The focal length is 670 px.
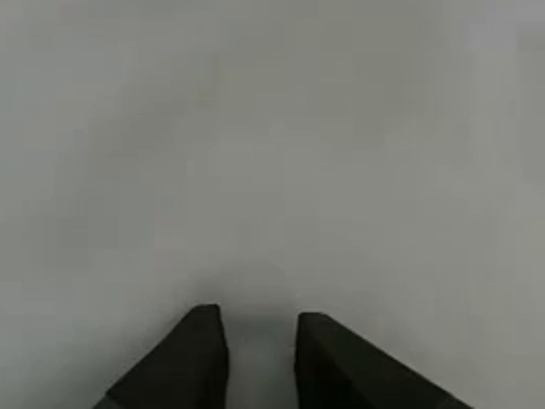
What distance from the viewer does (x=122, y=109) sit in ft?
0.363

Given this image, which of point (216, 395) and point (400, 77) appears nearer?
point (216, 395)

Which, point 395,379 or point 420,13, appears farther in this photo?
point 420,13

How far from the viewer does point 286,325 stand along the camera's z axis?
0.365 feet

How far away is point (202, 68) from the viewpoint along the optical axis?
0.117 meters

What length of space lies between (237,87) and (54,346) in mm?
54

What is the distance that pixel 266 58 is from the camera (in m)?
0.122

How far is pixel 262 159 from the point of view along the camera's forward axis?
116 mm

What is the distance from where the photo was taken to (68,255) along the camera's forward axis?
102mm

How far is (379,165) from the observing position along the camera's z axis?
122mm

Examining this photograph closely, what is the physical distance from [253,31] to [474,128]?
0.045 metres

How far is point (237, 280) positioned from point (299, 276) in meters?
0.011

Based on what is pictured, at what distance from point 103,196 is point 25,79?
24 mm

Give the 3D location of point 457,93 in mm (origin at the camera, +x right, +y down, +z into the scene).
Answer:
(34, -21, 132)

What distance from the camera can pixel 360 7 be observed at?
13.2cm

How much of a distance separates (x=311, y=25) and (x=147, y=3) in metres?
0.031

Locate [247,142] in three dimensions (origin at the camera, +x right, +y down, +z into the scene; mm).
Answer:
(-5, -11, 116)

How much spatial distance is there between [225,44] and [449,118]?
44 millimetres

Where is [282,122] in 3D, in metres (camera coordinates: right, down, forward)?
(0.001, -0.014, 0.119)

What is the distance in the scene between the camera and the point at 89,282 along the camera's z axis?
0.101 meters
